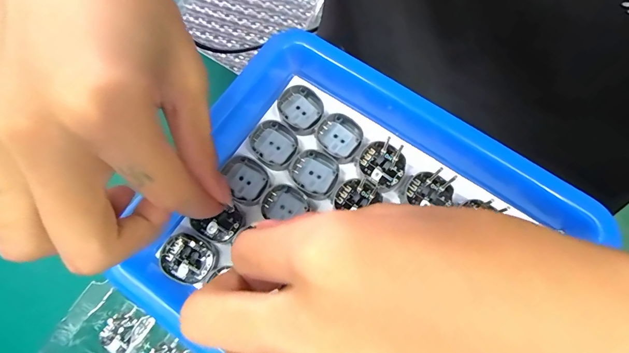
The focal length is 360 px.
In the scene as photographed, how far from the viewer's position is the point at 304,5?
2.596ft

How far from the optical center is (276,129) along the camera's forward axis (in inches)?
8.61

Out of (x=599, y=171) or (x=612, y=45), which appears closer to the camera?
(x=612, y=45)

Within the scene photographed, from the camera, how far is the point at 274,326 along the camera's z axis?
10.6 cm

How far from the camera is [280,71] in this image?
232 millimetres

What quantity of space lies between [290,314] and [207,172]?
0.087 m

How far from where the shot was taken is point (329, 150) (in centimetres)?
21.4

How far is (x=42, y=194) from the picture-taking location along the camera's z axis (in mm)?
118

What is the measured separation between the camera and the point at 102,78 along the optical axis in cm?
10.8

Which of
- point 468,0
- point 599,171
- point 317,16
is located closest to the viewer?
point 468,0

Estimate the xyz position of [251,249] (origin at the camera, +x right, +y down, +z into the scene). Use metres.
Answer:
(-0.023, 0.026, 0.128)

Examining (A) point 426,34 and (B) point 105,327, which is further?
(A) point 426,34

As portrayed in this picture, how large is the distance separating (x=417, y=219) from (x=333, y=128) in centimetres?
11.1

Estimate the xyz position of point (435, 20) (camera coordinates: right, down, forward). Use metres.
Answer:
(0.077, -0.099, 0.228)

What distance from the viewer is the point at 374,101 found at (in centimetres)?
22.6

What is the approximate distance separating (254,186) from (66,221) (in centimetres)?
10.1

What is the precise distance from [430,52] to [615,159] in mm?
143

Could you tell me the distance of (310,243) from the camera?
104 mm

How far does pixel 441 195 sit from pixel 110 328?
21.1 centimetres

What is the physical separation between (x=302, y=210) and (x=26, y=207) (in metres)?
0.123

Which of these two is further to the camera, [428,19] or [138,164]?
[428,19]

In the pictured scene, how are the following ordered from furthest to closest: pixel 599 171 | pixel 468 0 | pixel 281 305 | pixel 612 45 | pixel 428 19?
pixel 599 171
pixel 428 19
pixel 468 0
pixel 612 45
pixel 281 305

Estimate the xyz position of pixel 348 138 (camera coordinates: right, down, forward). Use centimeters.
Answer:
(2.1, -2.3, 21.5)
